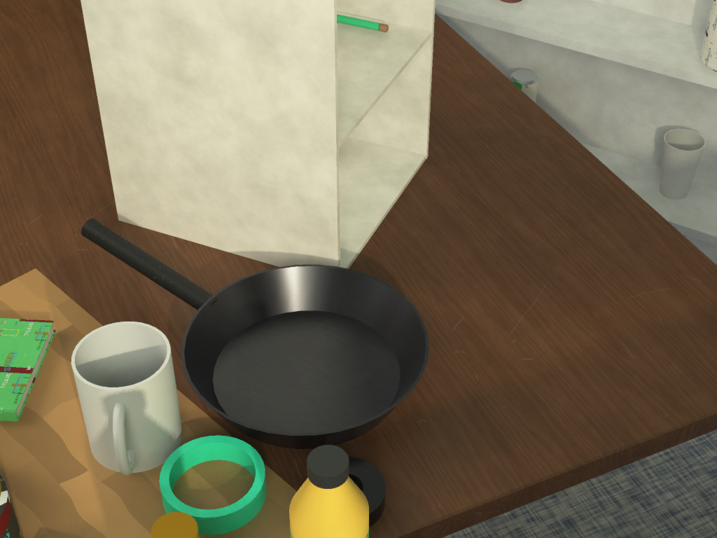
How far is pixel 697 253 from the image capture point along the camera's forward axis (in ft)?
4.16

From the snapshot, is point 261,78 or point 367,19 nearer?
point 261,78

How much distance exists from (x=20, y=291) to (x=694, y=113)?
1300 mm

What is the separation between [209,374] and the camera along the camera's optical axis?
43.56 inches

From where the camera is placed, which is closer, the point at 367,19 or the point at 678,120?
the point at 367,19

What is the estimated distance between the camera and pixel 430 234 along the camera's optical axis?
4.245ft

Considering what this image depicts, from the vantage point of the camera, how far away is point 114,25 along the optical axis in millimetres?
1137

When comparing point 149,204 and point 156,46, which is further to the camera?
point 149,204

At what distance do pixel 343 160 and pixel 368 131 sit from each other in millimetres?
55

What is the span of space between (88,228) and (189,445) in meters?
0.30

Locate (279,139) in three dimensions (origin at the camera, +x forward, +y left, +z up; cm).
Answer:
(113.7, 8.1, 13.2)

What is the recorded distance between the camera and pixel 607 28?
1.93 m

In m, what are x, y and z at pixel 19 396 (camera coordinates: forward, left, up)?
(1.076, 0.325, -0.123)

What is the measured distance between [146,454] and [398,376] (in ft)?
0.85

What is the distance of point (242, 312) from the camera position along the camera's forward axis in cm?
116.3

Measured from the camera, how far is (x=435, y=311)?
1.19 m

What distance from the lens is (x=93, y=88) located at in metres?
1.54
